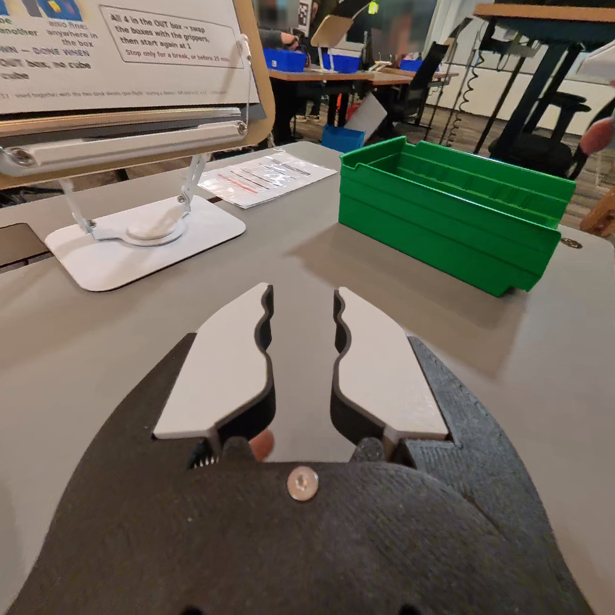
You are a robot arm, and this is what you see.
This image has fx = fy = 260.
Query: Need to know if the spot at (192, 167) is further from the camera than the spot at (214, 121). Write 1 for yes and 0 for no.
Result: 1
Query: how much further is the spot at (380, 231) than the spot at (147, 419) from the cam
Answer in mm.
Result: 335
Query: Depth of the spot at (48, 436) from the viewer? Answer in mm.
Result: 188
